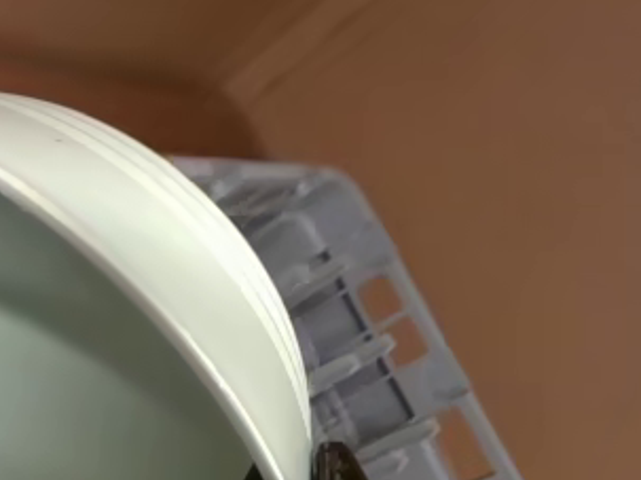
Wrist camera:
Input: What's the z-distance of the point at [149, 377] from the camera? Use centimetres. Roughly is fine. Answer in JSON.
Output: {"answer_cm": 14}
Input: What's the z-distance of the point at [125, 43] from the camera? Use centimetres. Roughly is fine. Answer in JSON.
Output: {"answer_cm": 48}
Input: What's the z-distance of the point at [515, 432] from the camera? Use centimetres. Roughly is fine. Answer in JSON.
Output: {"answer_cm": 55}
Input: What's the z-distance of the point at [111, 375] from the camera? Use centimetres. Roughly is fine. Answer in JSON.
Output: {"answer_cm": 14}
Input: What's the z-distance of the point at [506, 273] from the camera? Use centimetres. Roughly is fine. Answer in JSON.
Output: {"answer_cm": 54}
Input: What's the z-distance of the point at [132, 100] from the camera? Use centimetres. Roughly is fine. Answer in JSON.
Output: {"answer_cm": 50}
